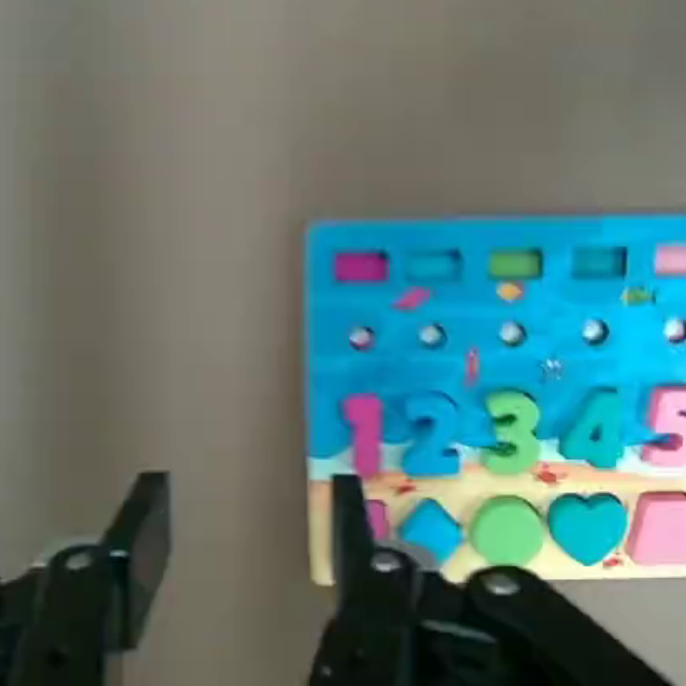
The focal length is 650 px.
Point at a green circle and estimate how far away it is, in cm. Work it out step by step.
Location: (507, 526)
Edge pixels: (472, 531), (543, 531)
Size in the image = 543 − 472 = 71 px
Physical size ≈ 3.4 cm
Depth = focal length × physical size ÷ size in the image = 650 × 3.4 ÷ 71 = 31.1 cm
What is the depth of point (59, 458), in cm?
31.4
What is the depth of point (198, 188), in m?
0.29
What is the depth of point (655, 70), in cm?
28.4
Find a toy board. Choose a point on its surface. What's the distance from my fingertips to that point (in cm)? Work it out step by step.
Where the fingertips would meet: at (251, 505), depth ≈ 15.6 cm
Toy board: at (555, 395), depth ≈ 30.2 cm
Ahead = object depth − fingertip depth = 30.2 − 15.6 = 14.6 cm
Right of the fingertips ≈ 13.5 cm
Down from the fingertips ≈ -0.4 cm
Distance = √(ahead² + right² + down²) = √(14.6² + 13.5² + (-0.4)²) = 19.9 cm
